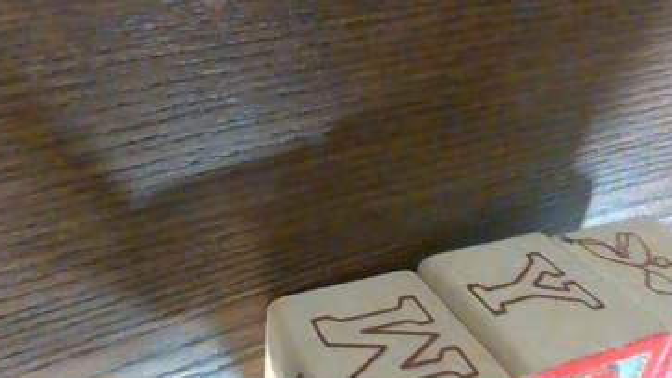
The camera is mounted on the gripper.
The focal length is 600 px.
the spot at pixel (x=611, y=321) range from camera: 4.2 inches
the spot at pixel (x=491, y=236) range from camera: 5.1 inches
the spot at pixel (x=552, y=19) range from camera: 4.3 inches
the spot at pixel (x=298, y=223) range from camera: 3.9 inches
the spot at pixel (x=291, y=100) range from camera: 3.5 inches
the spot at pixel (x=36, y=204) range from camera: 2.9 inches
